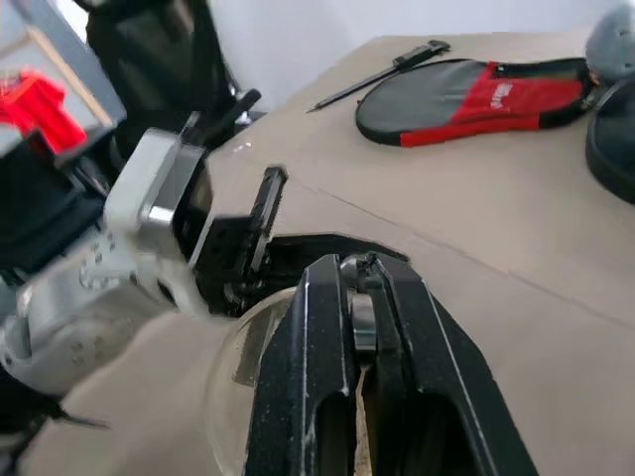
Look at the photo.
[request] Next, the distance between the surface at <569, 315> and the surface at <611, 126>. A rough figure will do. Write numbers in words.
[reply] one hundred seventy-three millimetres
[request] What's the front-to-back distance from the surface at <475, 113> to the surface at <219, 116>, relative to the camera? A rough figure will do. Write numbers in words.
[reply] five hundred thirty millimetres
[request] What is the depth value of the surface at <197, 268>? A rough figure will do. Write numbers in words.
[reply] two hundred eight millimetres
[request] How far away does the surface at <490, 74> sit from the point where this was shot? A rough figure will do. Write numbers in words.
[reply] four hundred forty-five millimetres
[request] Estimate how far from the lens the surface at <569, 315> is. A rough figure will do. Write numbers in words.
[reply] two hundred forty-six millimetres
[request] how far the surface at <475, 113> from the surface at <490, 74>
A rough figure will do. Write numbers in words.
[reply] seventy-five millimetres
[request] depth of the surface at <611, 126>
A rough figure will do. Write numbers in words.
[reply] three hundred twelve millimetres
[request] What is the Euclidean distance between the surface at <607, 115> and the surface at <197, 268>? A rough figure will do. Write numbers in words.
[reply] three hundred forty-seven millimetres
